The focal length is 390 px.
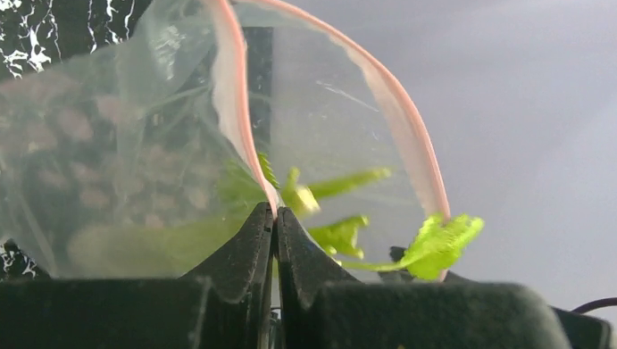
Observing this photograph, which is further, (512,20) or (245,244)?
(512,20)

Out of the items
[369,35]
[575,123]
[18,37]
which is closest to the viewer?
[18,37]

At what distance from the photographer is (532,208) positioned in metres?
0.678

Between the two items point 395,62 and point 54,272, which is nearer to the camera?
point 54,272

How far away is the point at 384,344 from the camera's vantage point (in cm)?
3.1

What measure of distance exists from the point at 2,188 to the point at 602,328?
44.2 centimetres

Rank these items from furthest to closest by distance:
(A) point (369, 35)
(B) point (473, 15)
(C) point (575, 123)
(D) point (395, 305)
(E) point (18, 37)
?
(A) point (369, 35), (B) point (473, 15), (C) point (575, 123), (E) point (18, 37), (D) point (395, 305)

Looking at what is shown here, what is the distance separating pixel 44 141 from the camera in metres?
0.334

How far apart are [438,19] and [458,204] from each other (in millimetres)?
348

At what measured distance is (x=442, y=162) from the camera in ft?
2.394

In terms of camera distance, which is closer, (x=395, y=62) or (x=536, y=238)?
(x=536, y=238)

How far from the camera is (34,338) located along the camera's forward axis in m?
0.029

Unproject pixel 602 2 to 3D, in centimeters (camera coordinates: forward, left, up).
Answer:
(64.8, -47.2, 27.8)

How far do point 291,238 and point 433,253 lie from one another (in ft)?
0.477

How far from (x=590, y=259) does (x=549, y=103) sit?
0.857 ft

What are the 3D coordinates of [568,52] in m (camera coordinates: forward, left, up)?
(0.662, -0.429, 0.203)

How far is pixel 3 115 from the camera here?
0.314 metres

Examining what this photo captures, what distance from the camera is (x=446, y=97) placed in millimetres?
729

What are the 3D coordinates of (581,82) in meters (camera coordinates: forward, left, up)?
(0.655, -0.444, 0.150)

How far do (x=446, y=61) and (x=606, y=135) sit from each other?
277 millimetres

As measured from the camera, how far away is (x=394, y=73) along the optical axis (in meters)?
0.764

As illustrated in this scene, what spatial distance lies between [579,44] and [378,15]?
1.131ft

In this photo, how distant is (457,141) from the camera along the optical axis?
2.364 ft
